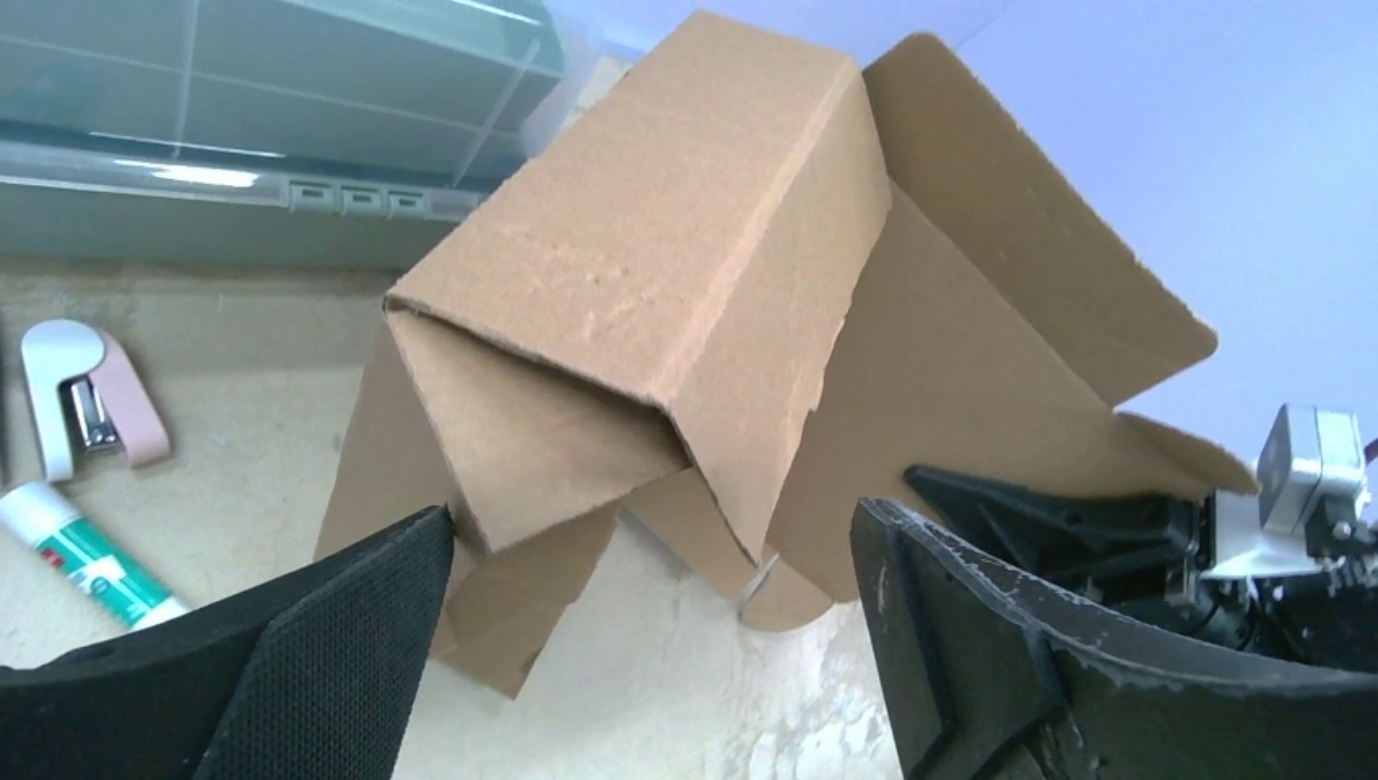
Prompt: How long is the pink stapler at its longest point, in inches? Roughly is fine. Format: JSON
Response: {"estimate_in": 2}

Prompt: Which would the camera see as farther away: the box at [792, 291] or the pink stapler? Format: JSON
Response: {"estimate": "pink stapler"}

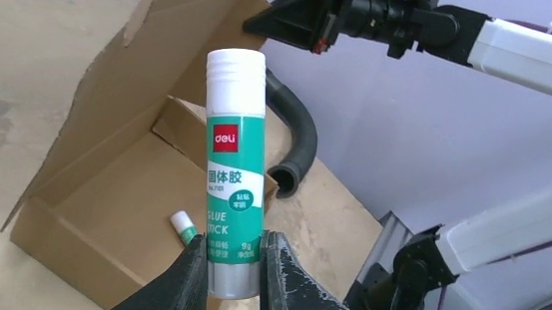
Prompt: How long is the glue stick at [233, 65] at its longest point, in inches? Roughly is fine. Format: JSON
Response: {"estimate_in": 3}

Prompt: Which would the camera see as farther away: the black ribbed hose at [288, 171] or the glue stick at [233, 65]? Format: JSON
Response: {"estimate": "black ribbed hose"}

